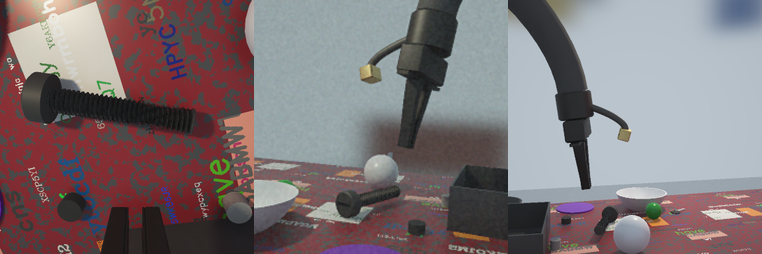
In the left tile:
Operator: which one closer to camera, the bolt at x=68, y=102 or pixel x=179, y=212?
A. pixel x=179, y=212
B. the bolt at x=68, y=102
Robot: B
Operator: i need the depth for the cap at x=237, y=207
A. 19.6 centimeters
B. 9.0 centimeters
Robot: A
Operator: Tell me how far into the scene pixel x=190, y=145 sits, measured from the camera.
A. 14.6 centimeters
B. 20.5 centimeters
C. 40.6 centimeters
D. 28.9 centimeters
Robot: B
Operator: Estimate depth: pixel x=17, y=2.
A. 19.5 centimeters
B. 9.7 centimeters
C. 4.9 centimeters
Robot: A
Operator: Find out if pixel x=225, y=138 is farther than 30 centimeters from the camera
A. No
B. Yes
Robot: A
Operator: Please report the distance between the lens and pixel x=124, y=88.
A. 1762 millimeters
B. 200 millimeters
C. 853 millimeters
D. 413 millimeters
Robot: B
